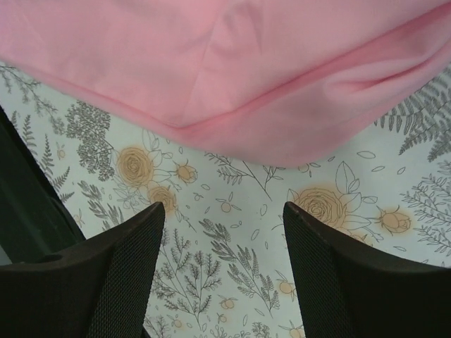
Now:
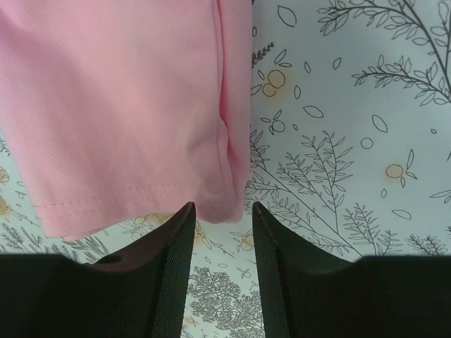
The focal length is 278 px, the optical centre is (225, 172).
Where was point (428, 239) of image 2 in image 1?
out of view
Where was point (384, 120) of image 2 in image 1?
out of view
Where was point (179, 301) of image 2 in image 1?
on the gripper
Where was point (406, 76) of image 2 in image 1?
out of view
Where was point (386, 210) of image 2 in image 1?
out of view
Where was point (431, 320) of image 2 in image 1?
on the gripper
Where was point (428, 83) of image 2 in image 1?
out of view
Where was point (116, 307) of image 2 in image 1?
on the gripper
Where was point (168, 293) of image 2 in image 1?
on the gripper
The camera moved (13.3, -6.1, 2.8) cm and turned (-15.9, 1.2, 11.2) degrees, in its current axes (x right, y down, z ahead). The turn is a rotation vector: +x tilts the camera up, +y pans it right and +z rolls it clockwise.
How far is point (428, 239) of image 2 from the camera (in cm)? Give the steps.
Same point in image 1: out of view, so can't triangulate
Estimated depth ≈ 16.0 cm
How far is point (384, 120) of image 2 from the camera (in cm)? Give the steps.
Same point in image 1: out of view, so can't triangulate
Estimated depth ≈ 13.1 cm
